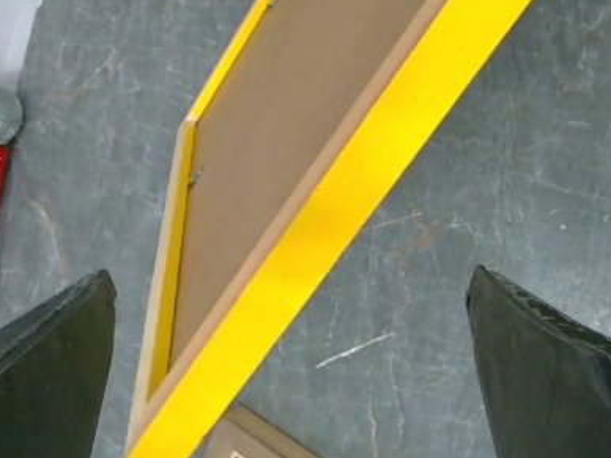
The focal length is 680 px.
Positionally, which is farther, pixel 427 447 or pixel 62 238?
pixel 62 238

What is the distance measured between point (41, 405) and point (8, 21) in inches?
23.27

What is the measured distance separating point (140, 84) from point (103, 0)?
81 mm

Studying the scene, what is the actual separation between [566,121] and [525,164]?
36 mm

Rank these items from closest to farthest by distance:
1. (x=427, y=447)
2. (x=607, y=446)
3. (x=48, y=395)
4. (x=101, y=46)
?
(x=607, y=446) → (x=48, y=395) → (x=427, y=447) → (x=101, y=46)

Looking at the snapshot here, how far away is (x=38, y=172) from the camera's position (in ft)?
2.048

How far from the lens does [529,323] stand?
111mm

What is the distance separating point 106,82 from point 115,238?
0.135m

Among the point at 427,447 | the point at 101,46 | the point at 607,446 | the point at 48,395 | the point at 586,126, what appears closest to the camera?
the point at 607,446

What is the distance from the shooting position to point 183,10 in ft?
1.762

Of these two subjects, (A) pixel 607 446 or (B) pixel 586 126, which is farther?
(B) pixel 586 126

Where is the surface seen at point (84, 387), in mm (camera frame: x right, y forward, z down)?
(-40, 125, 29)

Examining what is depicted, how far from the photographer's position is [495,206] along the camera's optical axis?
1.480 feet

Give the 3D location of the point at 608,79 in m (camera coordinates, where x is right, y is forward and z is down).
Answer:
(0.185, 0.412, -0.091)

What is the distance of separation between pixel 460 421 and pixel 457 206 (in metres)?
0.149

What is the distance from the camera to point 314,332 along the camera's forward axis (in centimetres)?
52.1

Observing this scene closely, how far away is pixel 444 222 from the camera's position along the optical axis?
46.7 cm

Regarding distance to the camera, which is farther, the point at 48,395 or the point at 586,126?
the point at 586,126

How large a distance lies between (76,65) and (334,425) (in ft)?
1.226

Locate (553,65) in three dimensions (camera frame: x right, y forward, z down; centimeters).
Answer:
(15.6, 42.5, -10.3)

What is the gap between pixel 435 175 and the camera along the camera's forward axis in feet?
1.527

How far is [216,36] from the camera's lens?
52.7 cm

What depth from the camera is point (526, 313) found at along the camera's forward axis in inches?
4.50
